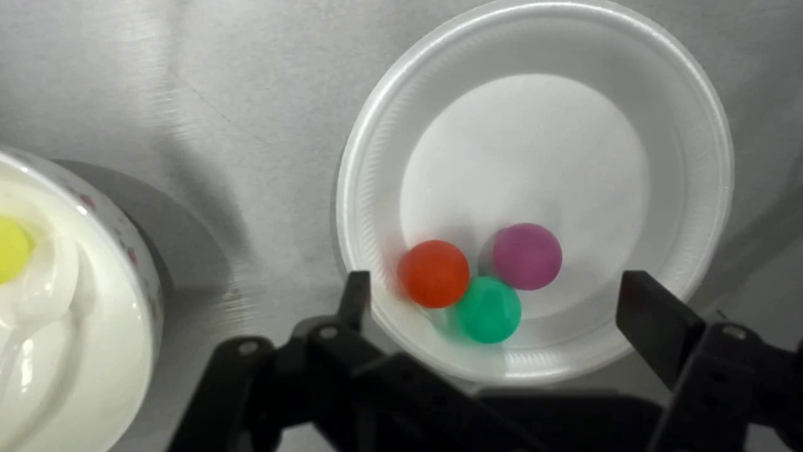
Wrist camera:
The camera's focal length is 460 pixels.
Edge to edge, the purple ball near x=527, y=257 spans 3.9 centimetres.
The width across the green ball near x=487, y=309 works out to 3.5 centimetres.
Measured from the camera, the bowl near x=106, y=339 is 27.1 centimetres away.
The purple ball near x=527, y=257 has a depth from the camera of 25.4 centimetres.
